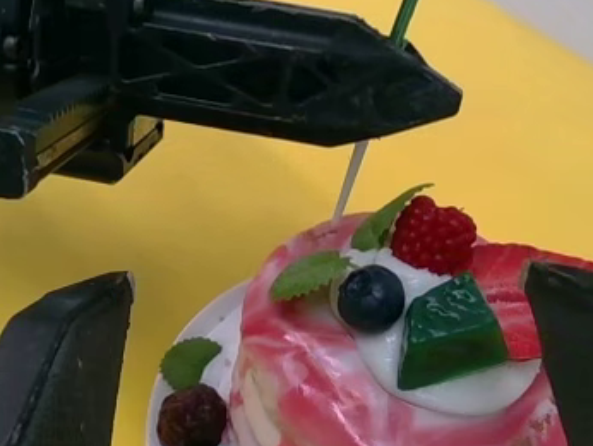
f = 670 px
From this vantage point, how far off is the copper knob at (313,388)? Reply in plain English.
No copper knob in view, so I can't say.
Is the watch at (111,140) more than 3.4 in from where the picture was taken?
This photo doesn't show any watch.
